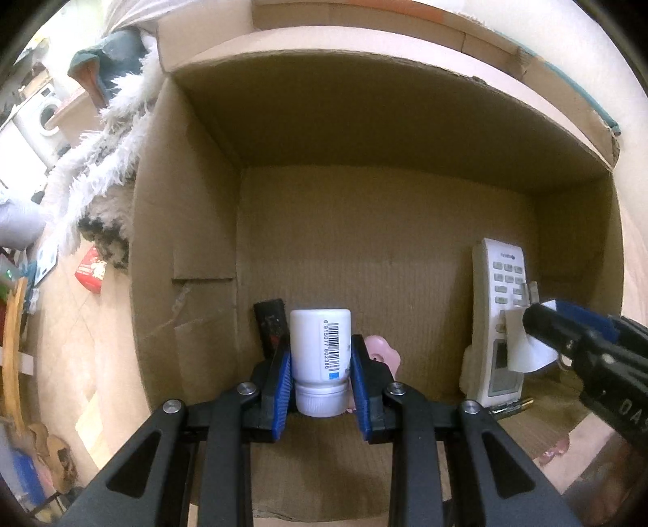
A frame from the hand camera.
- Roughly how far is point (250, 114) from point (115, 192) in the actual scene? A rough figure will do.
- Close to 12 centimetres.
- What's the camera's distance to point (206, 326)? A rough figure will do.
- Its depth is about 11 centimetres.
- Say how much deeper point (379, 273) sits than point (250, 114). A rough figure will do.
- Estimated 7 centimetres.
- Distance of point (115, 192) from the lens? A rough figure will do.
- 13 centimetres or so.
- Does point (297, 97) appear closer to the camera than point (355, 250) in this picture? Yes or no?
- yes
